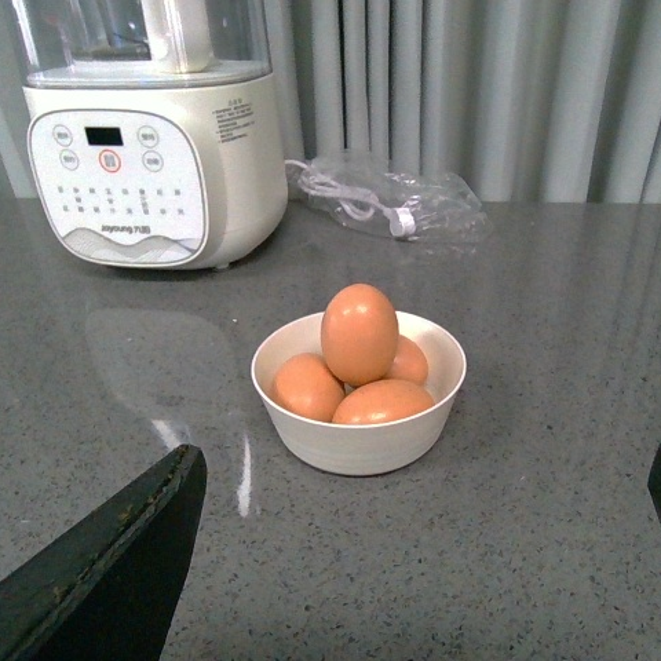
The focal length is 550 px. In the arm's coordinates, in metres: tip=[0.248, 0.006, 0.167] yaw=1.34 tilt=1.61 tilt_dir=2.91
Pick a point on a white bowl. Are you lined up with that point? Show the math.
White bowl: pixel (333, 448)
Where the gripper would land if lowered straight down: below the image
Gap right in the image ≈ -0.029 m
Gap up in the image ≈ 0.134 m
Image right, in the arm's axes = (cos(yaw), sin(yaw)) = (cos(1.34), sin(1.34)) = (0.229, 0.973)
Image up, in the arm's axes = (-sin(yaw), cos(yaw)) = (-0.973, 0.229)
Move = gap right * image right + gap up * image up = -0.029 * (0.229, 0.973) + 0.134 * (-0.973, 0.229) = (-0.137, 0.002) m
Target = tip + move = (0.248, 0.006) + (-0.137, 0.002) = (0.111, 0.008) m
Distance to move = sqrt((-0.137)^2 + 0.002^2) = 0.137 m
Lined up (within 0.02 m)? 0.137 >= 0.02, so no
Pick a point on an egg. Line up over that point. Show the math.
Egg: pixel (361, 327)
Where the gripper would land if lowered straight down: below the image
Gap right in the image ≈ -0.015 m
Gap up in the image ≈ 0.174 m
Image right, in the arm's axes = (cos(yaw), sin(yaw)) = (cos(1.34), sin(1.34)) = (0.229, 0.973)
Image up, in the arm's axes = (-sin(yaw), cos(yaw)) = (-0.973, 0.229)
Move = gap right * image right + gap up * image up = -0.015 * (0.229, 0.973) + 0.174 * (-0.973, 0.229) = (-0.173, 0.025) m
Target = tip + move = (0.248, 0.006) + (-0.173, 0.025) = (0.075, 0.031) m
Distance to move = sqrt((-0.173)^2 + 0.025^2) = 0.175 m
Lined up already (within 0.02 m)? 0.175 >= 0.02, so no
